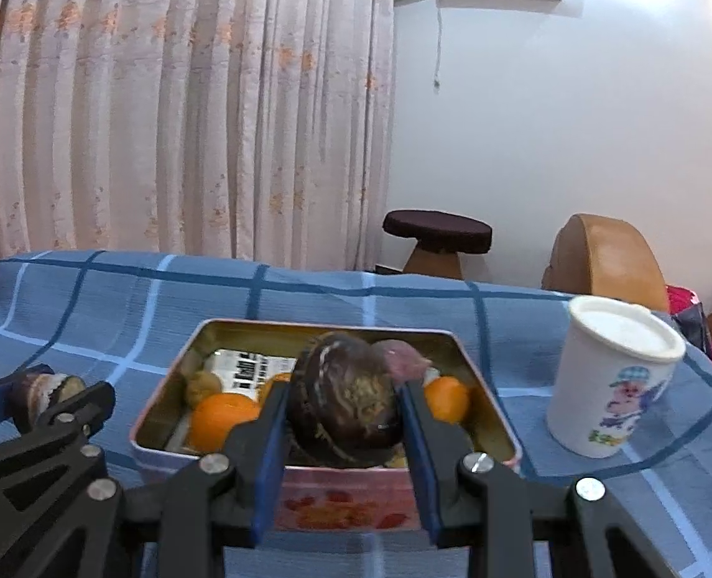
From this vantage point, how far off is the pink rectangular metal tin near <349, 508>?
about 0.16 m
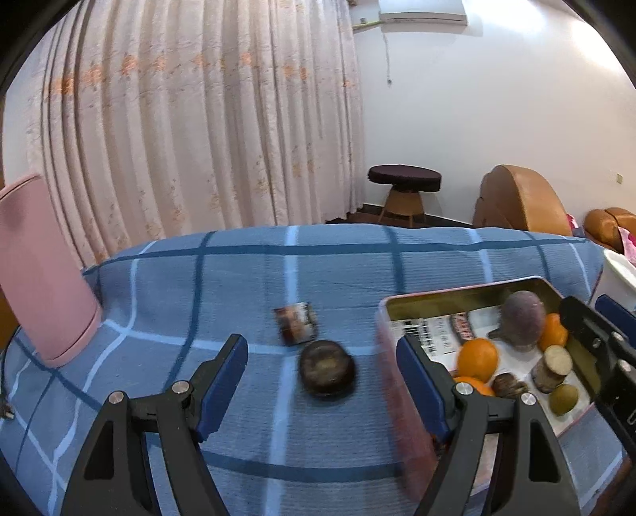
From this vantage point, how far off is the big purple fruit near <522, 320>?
about 0.15 m
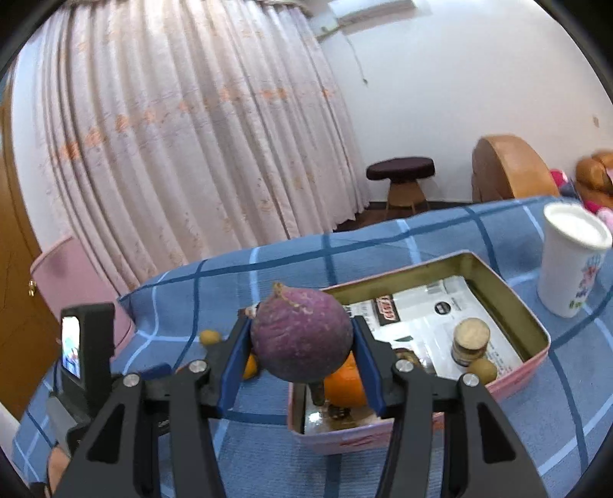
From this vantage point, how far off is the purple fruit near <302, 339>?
about 0.09 m
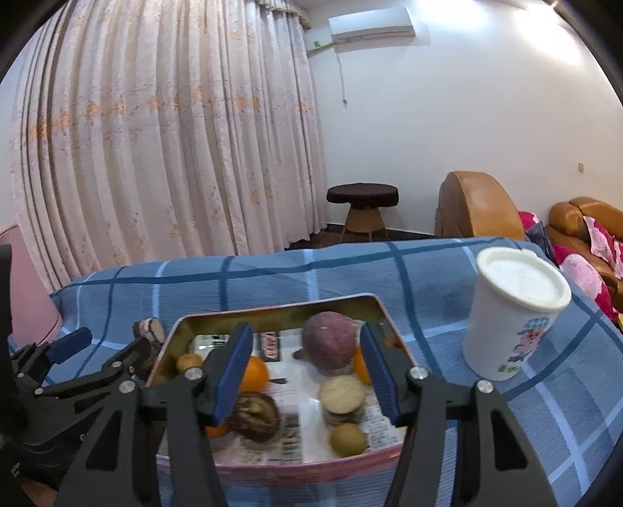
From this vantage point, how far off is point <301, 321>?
about 0.23 m
